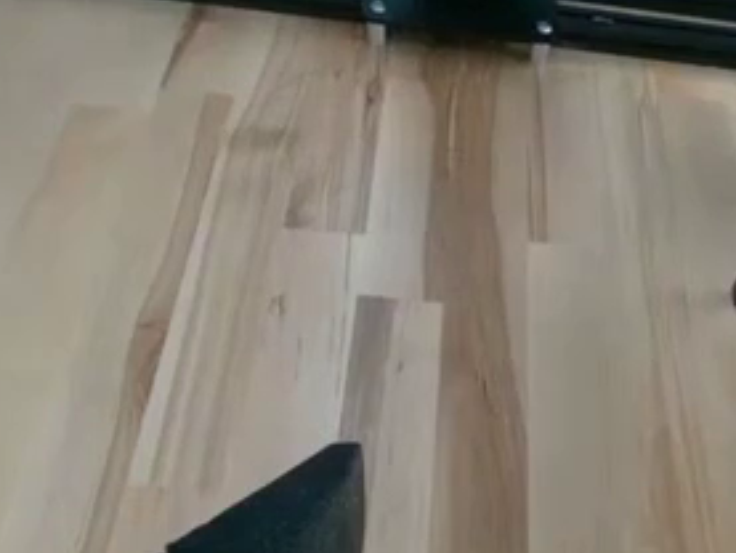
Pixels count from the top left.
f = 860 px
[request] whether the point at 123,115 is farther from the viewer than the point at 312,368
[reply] yes
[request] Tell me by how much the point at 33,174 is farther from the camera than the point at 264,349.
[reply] about 0.066 metres
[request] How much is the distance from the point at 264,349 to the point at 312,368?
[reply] about 0.025 metres
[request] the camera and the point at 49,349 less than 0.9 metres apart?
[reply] yes
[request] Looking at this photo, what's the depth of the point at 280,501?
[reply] about 0.087 metres
